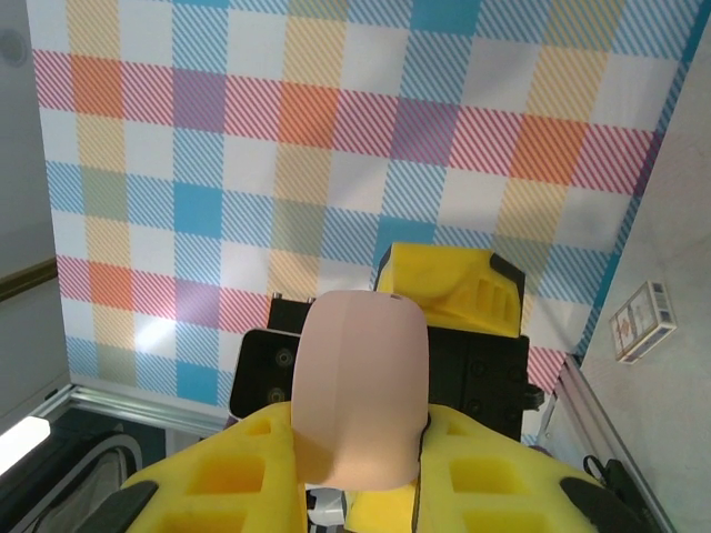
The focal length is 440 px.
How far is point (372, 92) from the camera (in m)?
0.626
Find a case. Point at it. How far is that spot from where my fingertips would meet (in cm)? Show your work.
Where the fingertips would meet: pixel (357, 432), depth: about 9.3 cm
Case: pixel (357, 388), depth: about 7.7 cm
Forward = object depth - fingertip depth = 7.7 - 9.3 = -1.6 cm
Right of the fingertips: about 0.0 cm
Down from the fingertips: about -1.4 cm
Straight-line distance = sqrt(forward^2 + right^2 + down^2) = sqrt((-1.6)^2 + 0.0^2 + (-1.4)^2) = 2.1 cm
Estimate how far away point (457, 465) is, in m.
0.068
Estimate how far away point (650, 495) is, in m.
0.439
